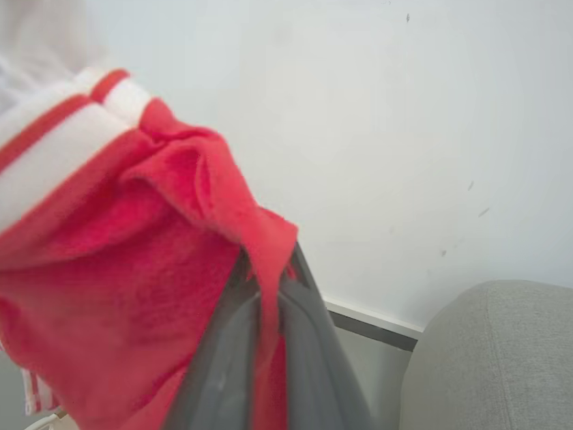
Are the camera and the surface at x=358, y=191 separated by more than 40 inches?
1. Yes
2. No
2. No
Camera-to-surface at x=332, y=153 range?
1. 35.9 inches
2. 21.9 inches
2. 21.9 inches
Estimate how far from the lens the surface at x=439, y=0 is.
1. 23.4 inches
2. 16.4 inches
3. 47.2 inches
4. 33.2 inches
2. 16.4 inches
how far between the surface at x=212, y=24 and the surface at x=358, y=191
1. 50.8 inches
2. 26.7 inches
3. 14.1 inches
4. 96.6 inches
3. 14.1 inches
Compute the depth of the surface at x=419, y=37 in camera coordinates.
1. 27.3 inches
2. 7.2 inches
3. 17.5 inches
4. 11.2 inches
3. 17.5 inches
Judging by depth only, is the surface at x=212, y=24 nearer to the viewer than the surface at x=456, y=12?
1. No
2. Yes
1. No
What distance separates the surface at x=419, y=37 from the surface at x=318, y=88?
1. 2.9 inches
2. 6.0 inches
2. 6.0 inches
